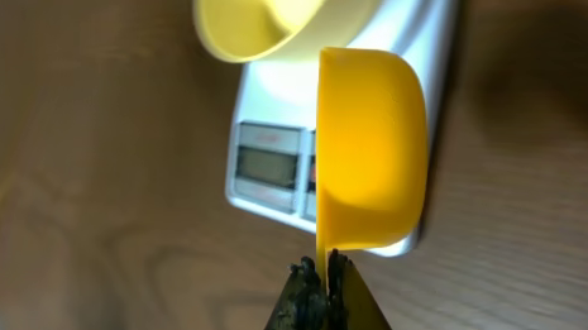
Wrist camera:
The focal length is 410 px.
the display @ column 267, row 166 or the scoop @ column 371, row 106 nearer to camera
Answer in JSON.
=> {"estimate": "scoop"}
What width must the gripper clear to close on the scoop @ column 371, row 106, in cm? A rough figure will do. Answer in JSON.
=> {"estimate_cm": 3}
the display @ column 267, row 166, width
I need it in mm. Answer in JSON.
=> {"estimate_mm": 22}
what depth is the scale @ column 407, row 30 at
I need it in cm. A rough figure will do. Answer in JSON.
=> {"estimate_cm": 21}
